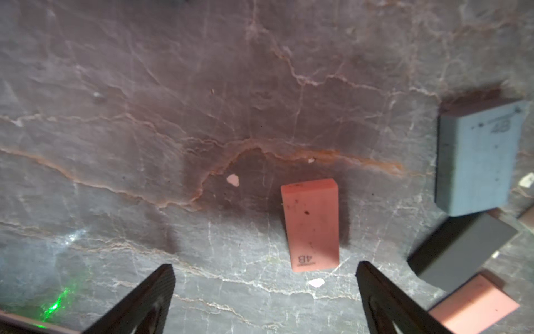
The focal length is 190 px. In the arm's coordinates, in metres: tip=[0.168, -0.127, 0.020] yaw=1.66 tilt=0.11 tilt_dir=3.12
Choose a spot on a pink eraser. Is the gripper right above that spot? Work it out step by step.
Pink eraser: pixel (310, 199)
Where the gripper would land: (264, 252)
Error right in the image ~ 0.020 m
Error up in the image ~ 0.037 m
Image right, in the arm's axes = (cos(yaw), sin(yaw)) = (cos(1.66), sin(1.66)) = (-0.089, 0.996)
Image up, in the arm's axes = (-sin(yaw), cos(yaw)) = (-0.996, -0.089)
Move = error right * image right + error up * image up = 0.020 * (-0.089, 0.996) + 0.037 * (-0.996, -0.089) = (-0.039, 0.017) m
New position = tip + move = (0.168, -0.127) + (-0.039, 0.017) = (0.129, -0.110) m
Length of the move = sqrt((-0.039)**2 + 0.017**2) = 0.043 m
Lined up (within 0.02 m)? 0.043 >= 0.02, so no
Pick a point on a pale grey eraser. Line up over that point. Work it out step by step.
Pale grey eraser: pixel (479, 128)
Where the gripper would land: (264, 252)
Error right in the image ~ 0.084 m
Error up in the image ~ 0.067 m
Image right, in the arm's axes = (cos(yaw), sin(yaw)) = (cos(1.66), sin(1.66)) = (-0.089, 0.996)
Image up, in the arm's axes = (-sin(yaw), cos(yaw)) = (-0.996, -0.089)
Move = error right * image right + error up * image up = 0.084 * (-0.089, 0.996) + 0.067 * (-0.996, -0.089) = (-0.074, 0.078) m
New position = tip + move = (0.168, -0.127) + (-0.074, 0.078) = (0.094, -0.049) m
Length of the move = sqrt((-0.074)**2 + 0.078**2) = 0.108 m
Already lined up (within 0.02 m)? 0.108 >= 0.02, so no
